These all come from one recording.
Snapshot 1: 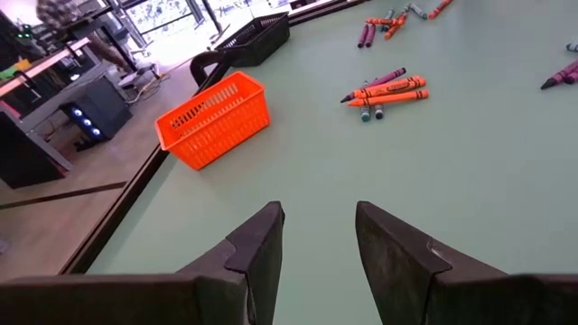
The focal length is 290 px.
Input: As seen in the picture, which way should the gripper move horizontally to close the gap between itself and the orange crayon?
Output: right
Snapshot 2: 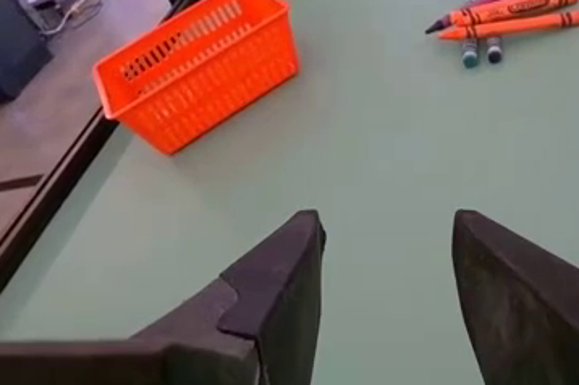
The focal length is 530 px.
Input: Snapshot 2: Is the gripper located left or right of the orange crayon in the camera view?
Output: left
